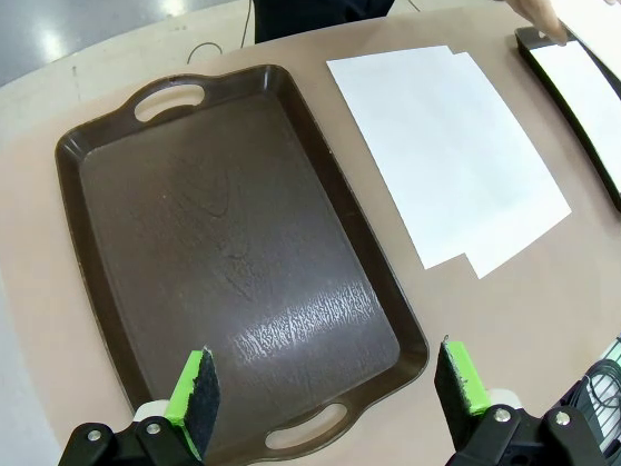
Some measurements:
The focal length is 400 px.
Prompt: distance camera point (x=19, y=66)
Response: About 133.4cm.

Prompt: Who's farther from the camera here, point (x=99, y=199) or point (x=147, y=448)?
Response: Point (x=99, y=199).

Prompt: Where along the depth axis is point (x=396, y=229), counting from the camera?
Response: About 44.6cm.

